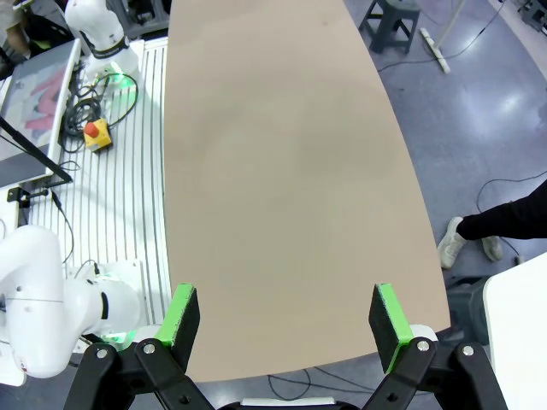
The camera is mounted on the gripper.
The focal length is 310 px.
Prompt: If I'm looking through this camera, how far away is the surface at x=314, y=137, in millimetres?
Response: About 725 millimetres.

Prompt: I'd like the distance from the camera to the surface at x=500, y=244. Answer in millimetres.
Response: About 1537 millimetres.

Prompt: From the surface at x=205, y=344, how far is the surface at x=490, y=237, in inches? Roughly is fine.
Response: About 68 inches.

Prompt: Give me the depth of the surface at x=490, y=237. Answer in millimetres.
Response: About 1535 millimetres.

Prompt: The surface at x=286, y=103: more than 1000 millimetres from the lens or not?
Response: No.

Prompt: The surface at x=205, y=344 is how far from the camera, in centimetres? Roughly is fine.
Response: About 58 centimetres.

